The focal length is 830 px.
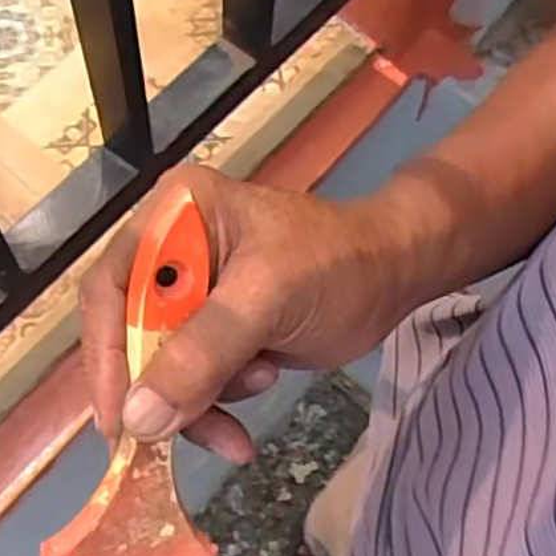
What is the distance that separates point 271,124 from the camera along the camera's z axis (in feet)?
2.29

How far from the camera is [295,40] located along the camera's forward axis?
0.64 meters

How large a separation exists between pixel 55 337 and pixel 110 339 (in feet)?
1.19

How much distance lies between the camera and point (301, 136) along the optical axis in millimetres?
708

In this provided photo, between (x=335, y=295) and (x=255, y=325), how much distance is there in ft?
0.11

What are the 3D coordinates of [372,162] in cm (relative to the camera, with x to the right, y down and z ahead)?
(8.8, -10.8, 81.6)

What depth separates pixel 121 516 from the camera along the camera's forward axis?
28.7cm

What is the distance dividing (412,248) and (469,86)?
46.0 cm

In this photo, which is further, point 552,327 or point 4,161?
point 4,161

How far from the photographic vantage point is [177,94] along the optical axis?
587 mm

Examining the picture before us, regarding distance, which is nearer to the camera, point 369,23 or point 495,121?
point 495,121

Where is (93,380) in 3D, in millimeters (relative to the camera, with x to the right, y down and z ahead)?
(-62, 34, 273)

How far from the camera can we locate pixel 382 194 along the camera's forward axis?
1.084 feet

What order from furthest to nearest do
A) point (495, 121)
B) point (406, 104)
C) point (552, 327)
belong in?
point (406, 104) > point (495, 121) > point (552, 327)

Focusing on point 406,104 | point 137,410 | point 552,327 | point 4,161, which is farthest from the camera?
point 406,104

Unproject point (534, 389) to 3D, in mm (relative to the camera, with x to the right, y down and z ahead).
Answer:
(94, 42, 319)

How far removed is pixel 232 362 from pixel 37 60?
0.54m

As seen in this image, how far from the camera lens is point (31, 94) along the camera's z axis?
703 mm

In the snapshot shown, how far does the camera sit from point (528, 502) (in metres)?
0.29

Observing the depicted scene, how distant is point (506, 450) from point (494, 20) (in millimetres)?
492

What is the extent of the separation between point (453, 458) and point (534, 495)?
0.231 ft

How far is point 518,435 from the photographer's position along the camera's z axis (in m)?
0.32

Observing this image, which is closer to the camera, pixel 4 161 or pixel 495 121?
pixel 495 121
